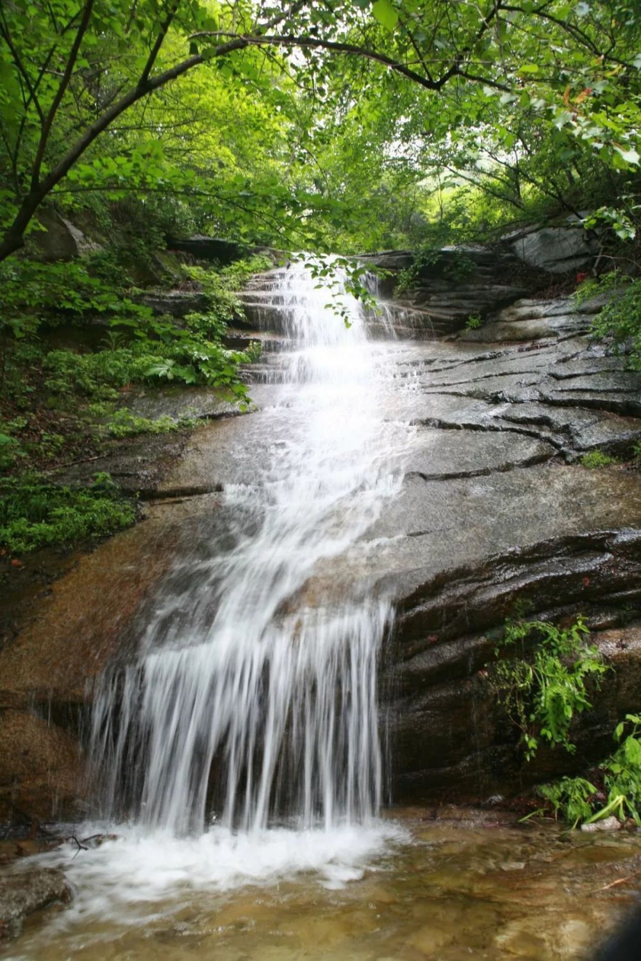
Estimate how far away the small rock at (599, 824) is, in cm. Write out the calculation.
Opposite edges: (581, 831), (619, 820)
Physical size ≈ 25.0 cm
Size in the image = √((619 - 581)² + (831 - 820)²) = 40 px
Focal length ≈ 500 px
Depth = focal length · physical size / size in the image = 500 · 25.0 / 40 = 312.5 cm
